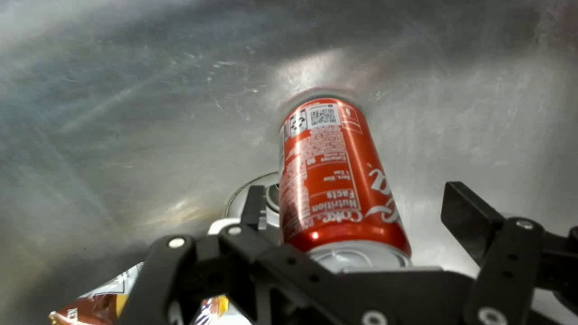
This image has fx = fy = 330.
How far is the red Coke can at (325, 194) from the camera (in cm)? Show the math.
True span ≈ 5.2 cm
Opposite edges: (279, 211), (384, 174)
Span in the image = √((384 − 279)² + (211 − 174)²) = 111 px
Depth = focal length × true span / span in the image = 330 × 5.2 / 111 = 15.5 cm
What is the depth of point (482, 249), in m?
0.130
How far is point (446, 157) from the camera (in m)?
0.219
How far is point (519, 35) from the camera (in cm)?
16.6
